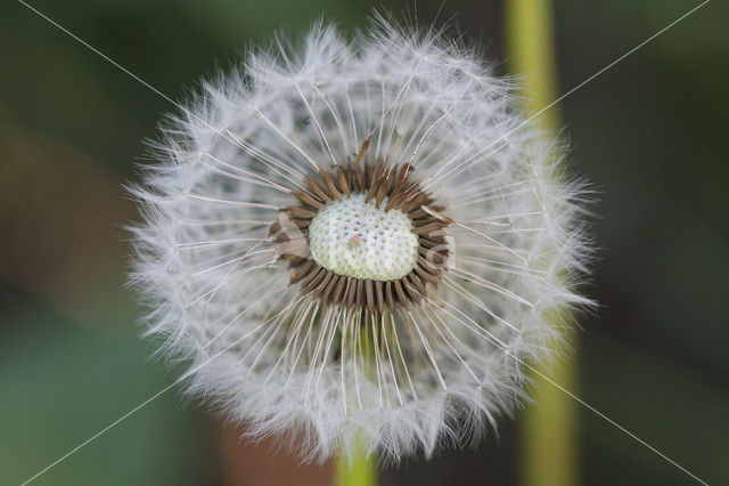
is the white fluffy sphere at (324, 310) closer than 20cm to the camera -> yes
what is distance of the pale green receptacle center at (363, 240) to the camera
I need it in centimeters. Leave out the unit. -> 9
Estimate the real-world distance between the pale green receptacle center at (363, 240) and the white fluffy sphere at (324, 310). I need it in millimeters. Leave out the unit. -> 10
